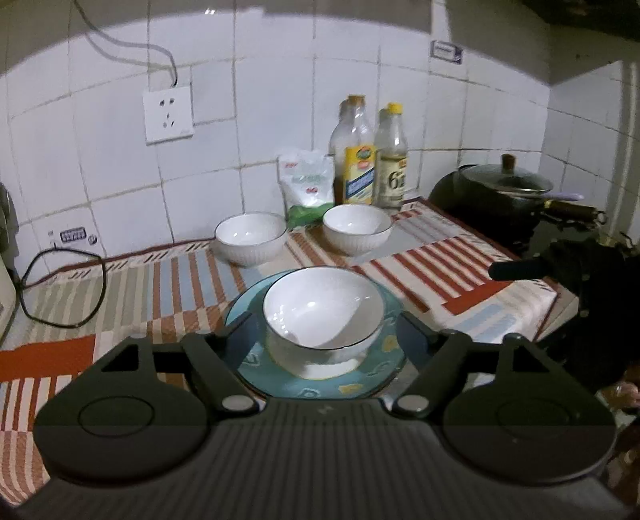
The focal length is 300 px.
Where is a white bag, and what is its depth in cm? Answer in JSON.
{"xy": [307, 180], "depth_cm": 57.8}
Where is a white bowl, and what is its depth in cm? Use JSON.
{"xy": [322, 310], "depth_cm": 31.5}
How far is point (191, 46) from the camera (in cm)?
38.0
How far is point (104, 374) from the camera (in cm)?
6.0
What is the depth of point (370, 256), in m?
0.510
